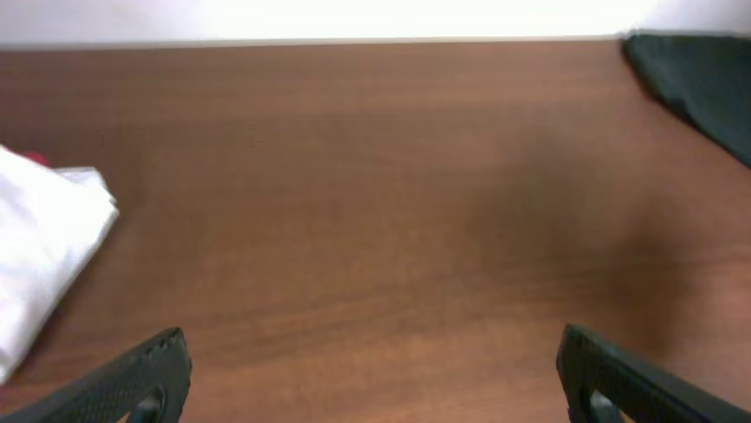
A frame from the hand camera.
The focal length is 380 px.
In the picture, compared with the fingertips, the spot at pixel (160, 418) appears lower.
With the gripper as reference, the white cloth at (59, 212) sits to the left.
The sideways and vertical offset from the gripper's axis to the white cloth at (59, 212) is 24.7 centimetres to the left and 5.7 centimetres down.
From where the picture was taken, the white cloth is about 29.3 centimetres away.
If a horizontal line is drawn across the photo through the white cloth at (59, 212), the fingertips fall below it.
